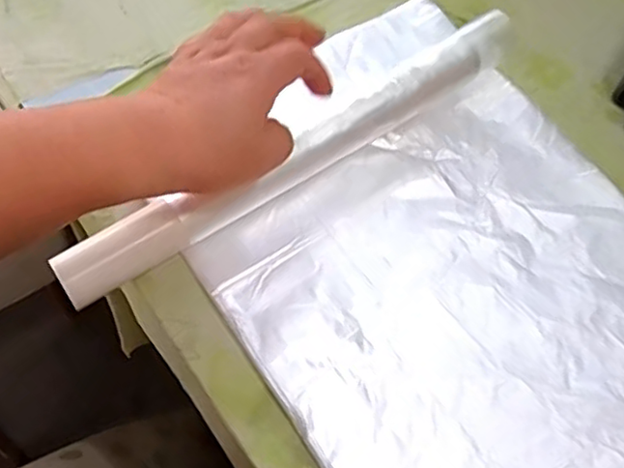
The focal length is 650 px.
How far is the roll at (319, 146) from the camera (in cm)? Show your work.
Endpoints: (55, 276), (495, 11)
Actual size ≈ 38.2 cm
Apparent size = √((495 - 55)² + (276 - 11)²) = 514 px
Depth = focal length · actual size / apparent size = 650 · 38.2 / 514 = 48.3 cm
